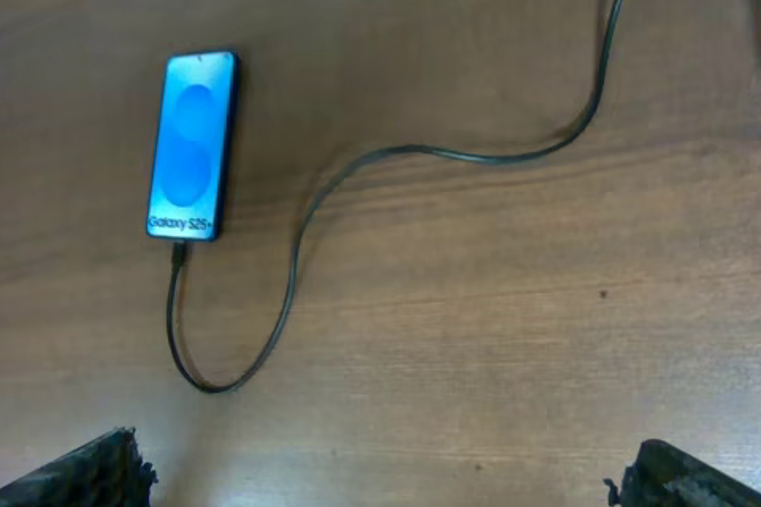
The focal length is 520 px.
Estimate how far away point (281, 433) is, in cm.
38.8
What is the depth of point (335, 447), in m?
0.37
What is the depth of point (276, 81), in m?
0.41
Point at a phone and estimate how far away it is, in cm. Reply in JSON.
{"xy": [198, 92], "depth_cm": 43.1}
